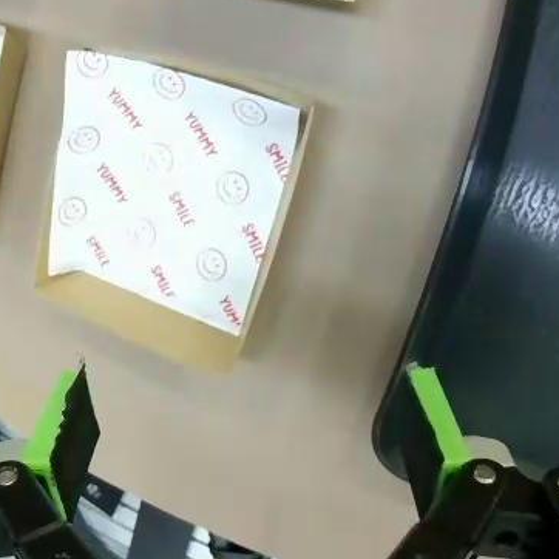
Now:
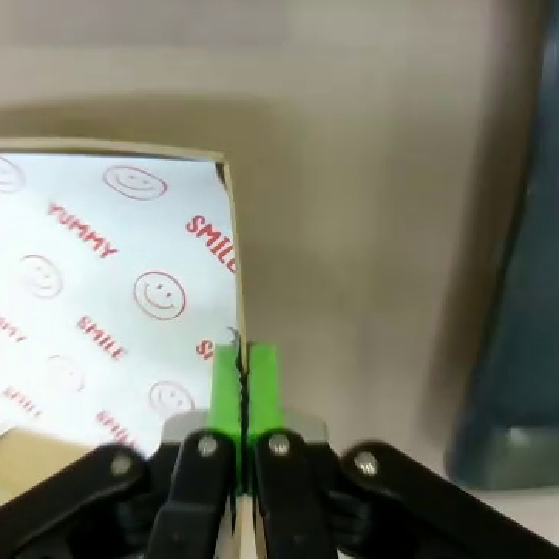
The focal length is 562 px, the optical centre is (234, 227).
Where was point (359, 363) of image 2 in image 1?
[331, 326]
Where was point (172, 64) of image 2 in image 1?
[255, 76]
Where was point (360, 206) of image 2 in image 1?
[354, 198]
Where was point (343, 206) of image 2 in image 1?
[343, 195]
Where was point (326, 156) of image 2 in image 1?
[338, 158]
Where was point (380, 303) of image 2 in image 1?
[356, 278]
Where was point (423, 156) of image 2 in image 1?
[404, 172]
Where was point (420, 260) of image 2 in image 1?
[391, 251]
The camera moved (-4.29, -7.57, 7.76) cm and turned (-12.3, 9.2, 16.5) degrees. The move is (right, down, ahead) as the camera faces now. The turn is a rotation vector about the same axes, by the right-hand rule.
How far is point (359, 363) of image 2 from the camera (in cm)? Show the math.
In image 1: (331, 326)
Lens distortion: small
Without the rotation = (331, 326) rotated by (12.3, -9.2, -16.5) degrees = (246, 187)
Shift in y = 187 - 363 = -176 px
Pixels from centre = 187 - 227 = -40 px
Depth = (focal length × move down - pixels from centre × move ahead) / shift = (562 × (-7.57) - (-40) × 7.76) / (-176) = (-4254.34 - (-310.4)) / (-176) = -3943.94 / (-176) = 22.4 cm
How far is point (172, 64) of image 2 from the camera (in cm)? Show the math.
In image 1: (255, 76)
Lens distortion: too large to triangulate
Estimated depth ≈ 18.1 cm
